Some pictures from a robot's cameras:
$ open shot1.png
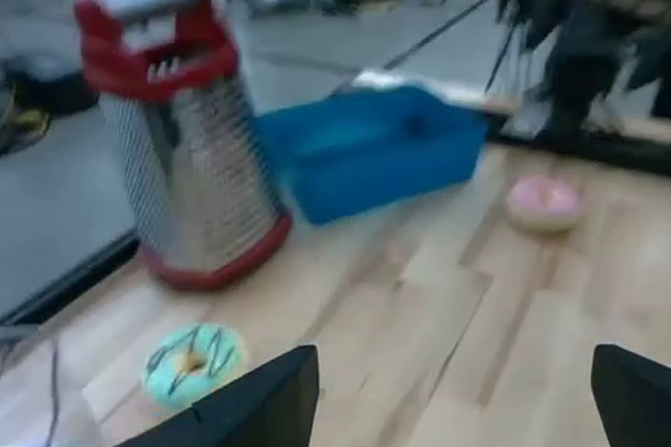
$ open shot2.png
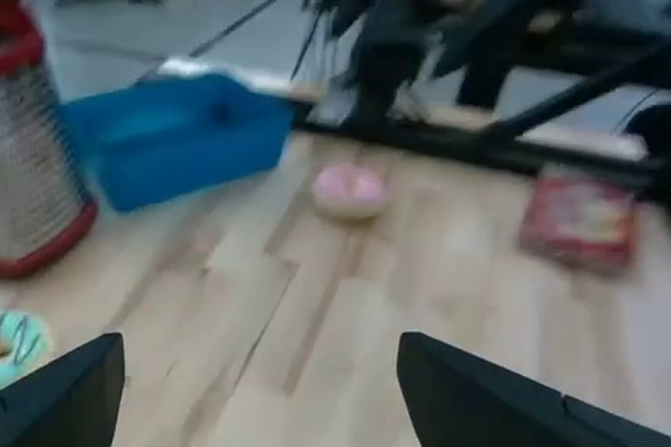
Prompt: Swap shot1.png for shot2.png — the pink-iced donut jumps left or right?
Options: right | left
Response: left

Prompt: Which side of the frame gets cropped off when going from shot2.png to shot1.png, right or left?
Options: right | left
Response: right

